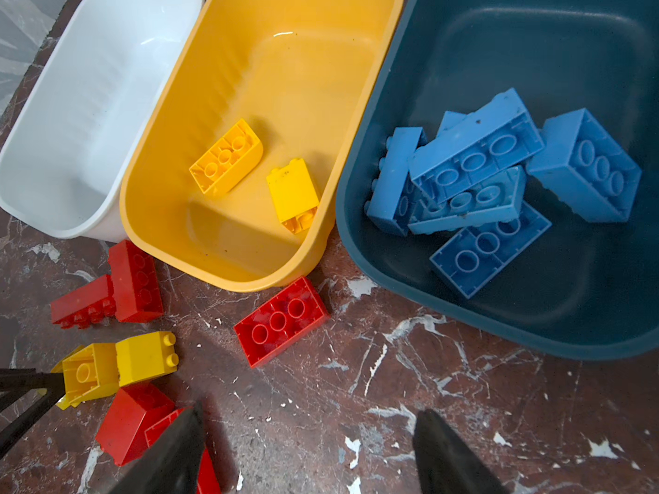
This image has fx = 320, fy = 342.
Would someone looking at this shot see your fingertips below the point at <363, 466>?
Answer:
No.
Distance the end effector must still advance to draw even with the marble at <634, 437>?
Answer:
Estimated 4.5 centimetres.
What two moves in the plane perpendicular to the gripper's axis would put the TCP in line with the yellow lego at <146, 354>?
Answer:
The in-plane displacement from the gripper axis to the yellow lego at <146, 354> amounts to 12.3 centimetres left and 9.9 centimetres down.
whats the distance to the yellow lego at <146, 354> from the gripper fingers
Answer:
It measures 20.2 centimetres.
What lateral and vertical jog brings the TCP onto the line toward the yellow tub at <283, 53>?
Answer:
1.6 centimetres left and 10.4 centimetres up to line up with the yellow tub at <283, 53>.
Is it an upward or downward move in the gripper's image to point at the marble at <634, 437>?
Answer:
The gripper should go down.
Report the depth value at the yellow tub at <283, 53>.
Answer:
That's 30.5 centimetres.
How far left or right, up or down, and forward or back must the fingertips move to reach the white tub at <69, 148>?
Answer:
It needs 25.2 centimetres left, 1.9 centimetres up and 29.2 centimetres forward.
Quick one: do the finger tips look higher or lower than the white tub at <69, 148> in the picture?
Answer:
The finger tips are lower in the picture.
